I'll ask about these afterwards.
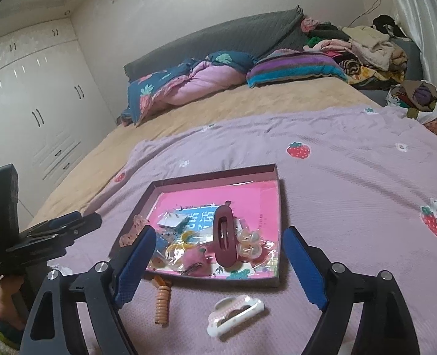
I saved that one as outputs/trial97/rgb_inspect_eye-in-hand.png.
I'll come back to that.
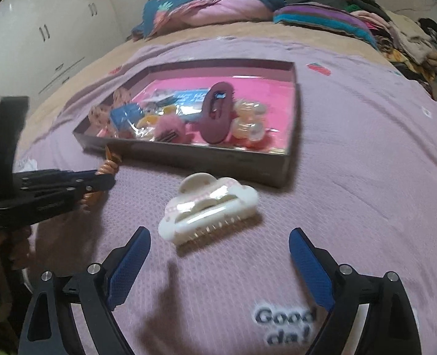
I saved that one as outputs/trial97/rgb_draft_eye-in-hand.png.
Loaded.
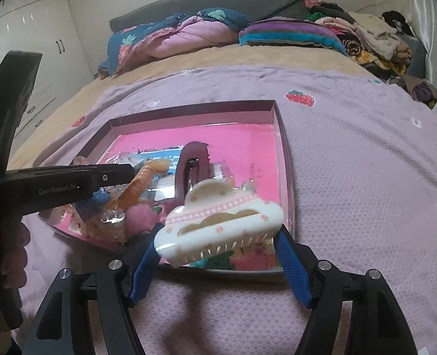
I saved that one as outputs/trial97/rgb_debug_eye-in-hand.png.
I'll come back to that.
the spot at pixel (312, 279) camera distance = 0.064 meters
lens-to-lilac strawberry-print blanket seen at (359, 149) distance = 0.197 meters
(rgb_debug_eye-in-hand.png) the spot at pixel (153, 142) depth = 0.285 meters
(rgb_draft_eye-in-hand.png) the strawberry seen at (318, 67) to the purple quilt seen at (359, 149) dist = 0.254 meters
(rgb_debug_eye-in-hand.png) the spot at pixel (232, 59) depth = 0.638 meters
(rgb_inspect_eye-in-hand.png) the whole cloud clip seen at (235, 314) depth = 0.182 meters
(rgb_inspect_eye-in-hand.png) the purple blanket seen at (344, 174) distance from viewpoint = 0.309 meters
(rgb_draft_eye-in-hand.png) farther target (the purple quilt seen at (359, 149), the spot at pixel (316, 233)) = The purple quilt seen at (359, 149)
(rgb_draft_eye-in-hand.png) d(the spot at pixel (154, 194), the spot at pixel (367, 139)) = 0.253 meters
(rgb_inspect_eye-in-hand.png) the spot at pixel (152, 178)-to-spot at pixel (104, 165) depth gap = 0.346 meters
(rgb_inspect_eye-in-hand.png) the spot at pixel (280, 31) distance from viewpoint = 1.404 meters
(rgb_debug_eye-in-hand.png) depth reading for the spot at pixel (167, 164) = 0.213 meters
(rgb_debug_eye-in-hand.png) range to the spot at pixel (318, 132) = 0.233 meters
